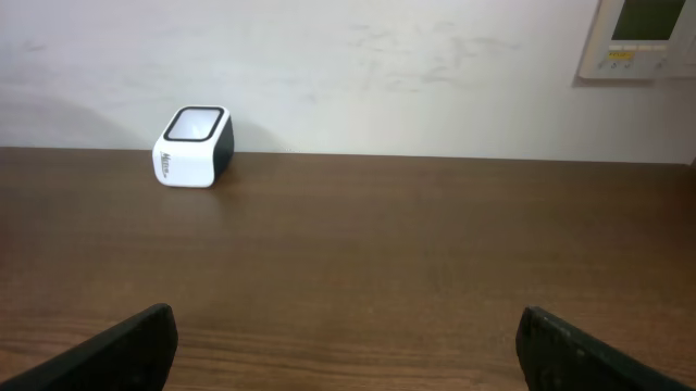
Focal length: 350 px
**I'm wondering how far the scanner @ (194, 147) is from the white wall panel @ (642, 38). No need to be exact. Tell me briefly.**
667 millimeters

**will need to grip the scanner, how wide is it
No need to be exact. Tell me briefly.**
About 120 millimeters, judging by the image.

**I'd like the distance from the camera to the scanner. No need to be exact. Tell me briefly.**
Looks like 497 millimeters.

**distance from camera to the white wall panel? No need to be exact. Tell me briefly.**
Somewhere near 511 millimeters.

